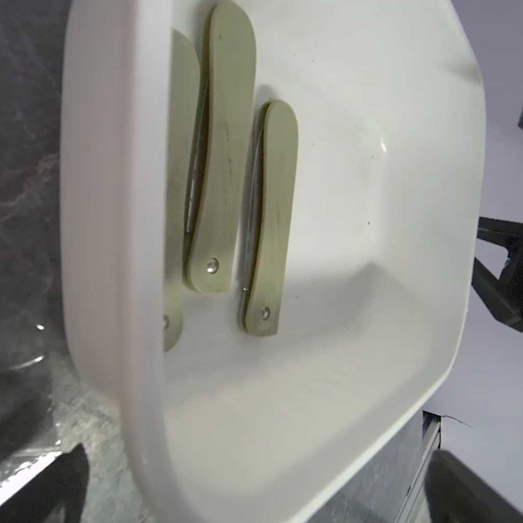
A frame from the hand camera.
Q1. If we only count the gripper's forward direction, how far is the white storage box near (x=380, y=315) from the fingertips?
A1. 126mm.

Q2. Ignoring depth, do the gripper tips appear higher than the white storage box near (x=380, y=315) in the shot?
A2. No.

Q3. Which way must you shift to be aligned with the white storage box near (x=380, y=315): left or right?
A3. Right.

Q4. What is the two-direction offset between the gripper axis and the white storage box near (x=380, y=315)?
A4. 87mm right, 34mm down.

